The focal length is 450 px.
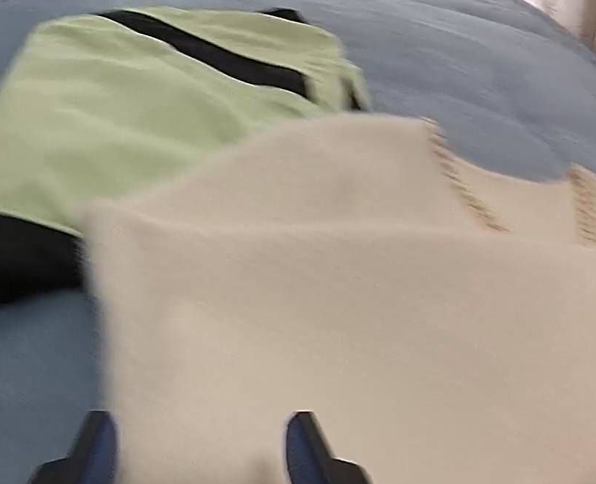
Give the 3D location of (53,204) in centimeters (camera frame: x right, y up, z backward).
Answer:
(-12.8, 2.3, -21.7)

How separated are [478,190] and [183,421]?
0.269m

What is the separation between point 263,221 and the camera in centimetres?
23.0

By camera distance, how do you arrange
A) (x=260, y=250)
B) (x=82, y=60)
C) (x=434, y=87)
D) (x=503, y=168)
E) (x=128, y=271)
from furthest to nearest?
(x=434, y=87)
(x=503, y=168)
(x=82, y=60)
(x=260, y=250)
(x=128, y=271)

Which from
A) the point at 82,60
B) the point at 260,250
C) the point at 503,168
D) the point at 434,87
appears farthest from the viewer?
the point at 434,87

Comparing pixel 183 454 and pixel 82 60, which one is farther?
pixel 82 60

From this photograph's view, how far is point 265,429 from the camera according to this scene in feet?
0.534

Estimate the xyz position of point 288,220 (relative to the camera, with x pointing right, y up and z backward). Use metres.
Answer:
(-0.005, 0.011, -0.234)

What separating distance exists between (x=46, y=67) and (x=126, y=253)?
219 mm

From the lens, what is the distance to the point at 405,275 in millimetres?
235

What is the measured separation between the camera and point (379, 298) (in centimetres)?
22.2

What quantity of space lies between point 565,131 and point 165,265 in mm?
488

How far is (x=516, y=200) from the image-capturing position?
330mm

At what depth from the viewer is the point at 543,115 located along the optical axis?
476 millimetres

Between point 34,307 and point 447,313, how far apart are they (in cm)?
21.7

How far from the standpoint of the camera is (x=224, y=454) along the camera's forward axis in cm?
15.1

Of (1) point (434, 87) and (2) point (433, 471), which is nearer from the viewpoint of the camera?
(2) point (433, 471)

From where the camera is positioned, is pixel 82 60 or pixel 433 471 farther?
pixel 82 60

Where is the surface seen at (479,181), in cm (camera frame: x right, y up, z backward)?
(14.2, 5.0, -33.3)

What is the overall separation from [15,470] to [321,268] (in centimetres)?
17.1

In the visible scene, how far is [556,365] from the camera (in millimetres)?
222

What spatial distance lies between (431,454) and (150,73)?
0.989 feet

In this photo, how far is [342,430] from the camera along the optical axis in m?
0.171
